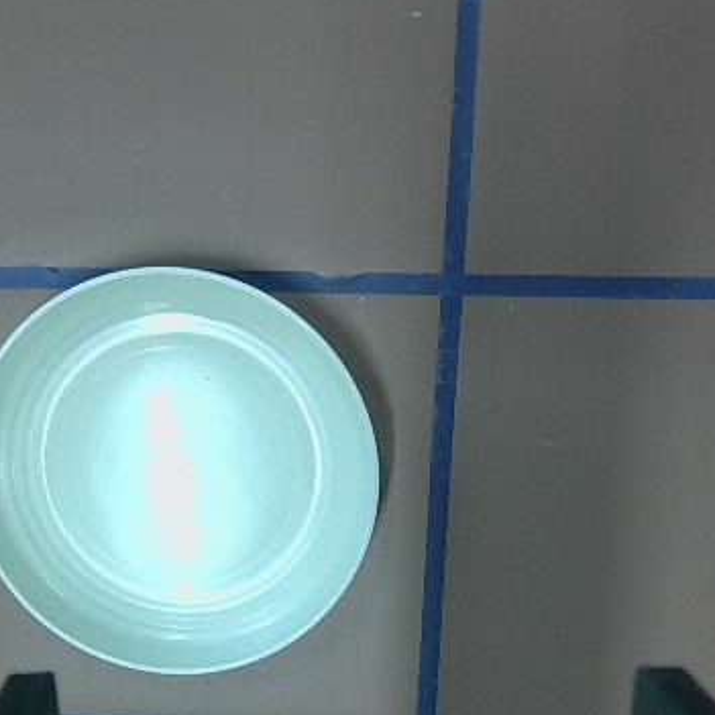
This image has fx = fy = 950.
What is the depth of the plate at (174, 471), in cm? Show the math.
True span: about 19.7 cm
Edge pixels: (172, 267), (172, 673)
Span in the image = 673 - 267 = 406 px
Depth = focal length * true span / span in the image = 950 * 19.7 / 406 = 46.1 cm
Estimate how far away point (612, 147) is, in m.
0.42
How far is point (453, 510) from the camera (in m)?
0.47
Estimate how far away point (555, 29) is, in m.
0.41
